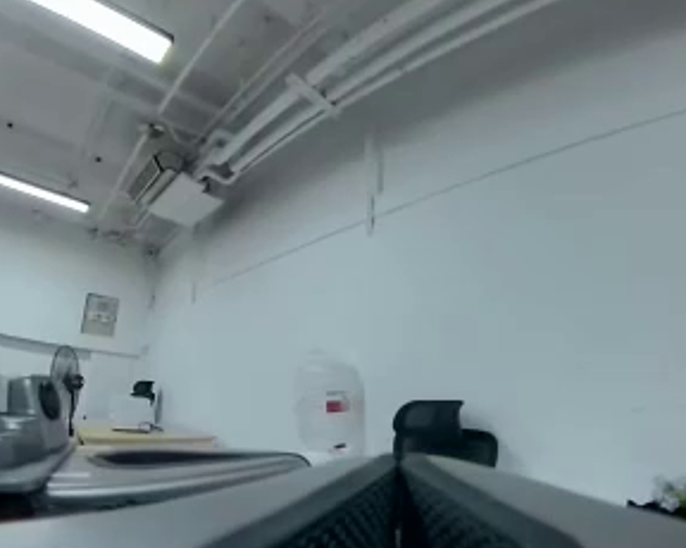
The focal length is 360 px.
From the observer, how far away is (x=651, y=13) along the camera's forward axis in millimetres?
1130

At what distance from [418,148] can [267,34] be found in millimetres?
1673

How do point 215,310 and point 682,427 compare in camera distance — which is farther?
point 215,310

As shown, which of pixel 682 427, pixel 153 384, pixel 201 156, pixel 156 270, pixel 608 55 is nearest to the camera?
pixel 682 427

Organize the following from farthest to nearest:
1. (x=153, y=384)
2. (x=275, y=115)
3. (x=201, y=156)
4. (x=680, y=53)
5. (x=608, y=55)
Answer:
(x=153, y=384) → (x=201, y=156) → (x=275, y=115) → (x=608, y=55) → (x=680, y=53)

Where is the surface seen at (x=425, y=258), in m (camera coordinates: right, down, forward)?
(0.416, -0.080, 1.779)

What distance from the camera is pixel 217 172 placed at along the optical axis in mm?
3016

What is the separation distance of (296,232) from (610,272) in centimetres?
212.4

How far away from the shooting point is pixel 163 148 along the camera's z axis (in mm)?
3210

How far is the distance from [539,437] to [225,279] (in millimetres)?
2953

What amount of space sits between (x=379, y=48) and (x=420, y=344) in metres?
1.588

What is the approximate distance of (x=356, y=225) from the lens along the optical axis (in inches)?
88.14

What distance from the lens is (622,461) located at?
0.913 m

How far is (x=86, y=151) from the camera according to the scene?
3367 millimetres

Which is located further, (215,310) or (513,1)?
(215,310)

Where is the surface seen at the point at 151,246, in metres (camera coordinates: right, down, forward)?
(-2.965, -0.415, 5.332)

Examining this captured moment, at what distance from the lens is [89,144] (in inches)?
129.04

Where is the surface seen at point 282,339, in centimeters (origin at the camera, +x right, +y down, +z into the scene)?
(-42.6, 45.3, 248.2)

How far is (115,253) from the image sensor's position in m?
4.954

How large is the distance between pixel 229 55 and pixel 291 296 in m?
2.087

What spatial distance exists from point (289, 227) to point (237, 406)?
1.453 m

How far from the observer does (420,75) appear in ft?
7.292

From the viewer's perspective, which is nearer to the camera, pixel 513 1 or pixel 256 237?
pixel 513 1
